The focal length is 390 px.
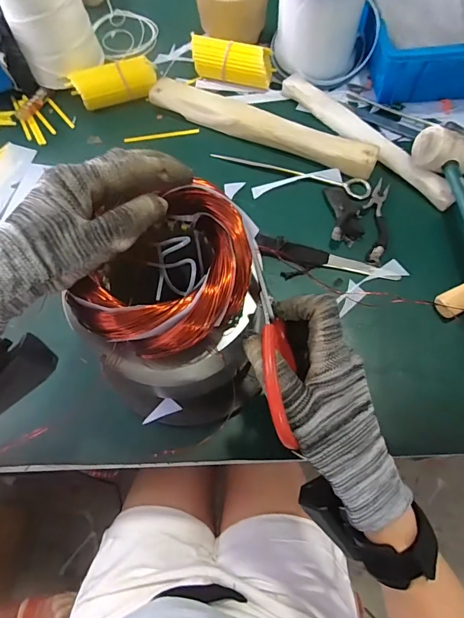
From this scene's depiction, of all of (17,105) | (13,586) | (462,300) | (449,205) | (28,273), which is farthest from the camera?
(13,586)

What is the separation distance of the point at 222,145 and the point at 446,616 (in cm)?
55.5

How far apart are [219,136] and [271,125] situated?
80 mm

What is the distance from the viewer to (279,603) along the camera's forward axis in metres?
0.463

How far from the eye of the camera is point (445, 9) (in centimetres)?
48.6

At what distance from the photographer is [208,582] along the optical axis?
1.536 ft

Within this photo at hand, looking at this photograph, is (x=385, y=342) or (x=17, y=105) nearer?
(x=385, y=342)

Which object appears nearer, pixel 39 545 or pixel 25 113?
pixel 25 113

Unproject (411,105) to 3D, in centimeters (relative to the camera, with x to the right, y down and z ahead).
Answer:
(26.0, -29.4, 57.1)

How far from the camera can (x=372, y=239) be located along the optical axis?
48.1 cm

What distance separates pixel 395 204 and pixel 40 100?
538 millimetres

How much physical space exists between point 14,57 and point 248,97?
34.4 cm

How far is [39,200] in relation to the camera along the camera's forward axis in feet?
0.766

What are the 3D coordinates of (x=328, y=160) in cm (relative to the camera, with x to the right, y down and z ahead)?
(12.7, -19.6, 51.9)

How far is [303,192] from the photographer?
51.3 cm

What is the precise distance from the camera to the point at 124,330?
0.262 metres

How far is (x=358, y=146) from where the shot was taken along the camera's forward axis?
0.514 m

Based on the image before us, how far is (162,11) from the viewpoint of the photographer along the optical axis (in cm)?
74.3

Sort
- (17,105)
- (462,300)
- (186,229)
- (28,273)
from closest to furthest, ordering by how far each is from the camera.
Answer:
(28,273)
(186,229)
(462,300)
(17,105)

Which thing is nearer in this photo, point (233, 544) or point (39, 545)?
point (233, 544)

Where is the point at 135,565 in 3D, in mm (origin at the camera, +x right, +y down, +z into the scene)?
(-120, 320, 493)

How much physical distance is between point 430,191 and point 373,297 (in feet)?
0.530

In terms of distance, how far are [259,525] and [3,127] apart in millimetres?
675
